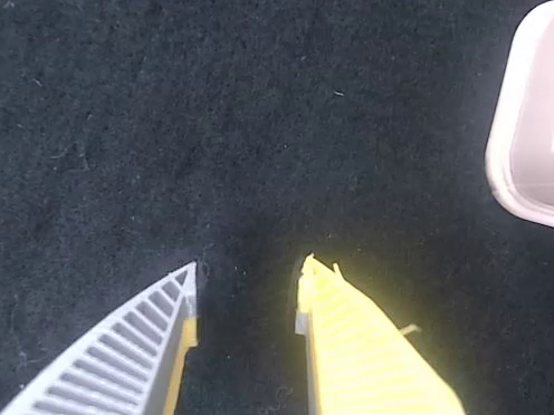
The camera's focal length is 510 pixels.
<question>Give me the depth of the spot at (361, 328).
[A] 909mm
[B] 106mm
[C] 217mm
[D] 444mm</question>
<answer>[B] 106mm</answer>
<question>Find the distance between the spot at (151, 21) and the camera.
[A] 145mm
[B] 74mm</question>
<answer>[A] 145mm</answer>
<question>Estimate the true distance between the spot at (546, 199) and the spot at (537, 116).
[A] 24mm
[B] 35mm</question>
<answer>[A] 24mm</answer>
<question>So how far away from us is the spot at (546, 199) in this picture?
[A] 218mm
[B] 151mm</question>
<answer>[B] 151mm</answer>
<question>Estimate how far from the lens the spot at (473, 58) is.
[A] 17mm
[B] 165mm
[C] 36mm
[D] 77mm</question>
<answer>[B] 165mm</answer>
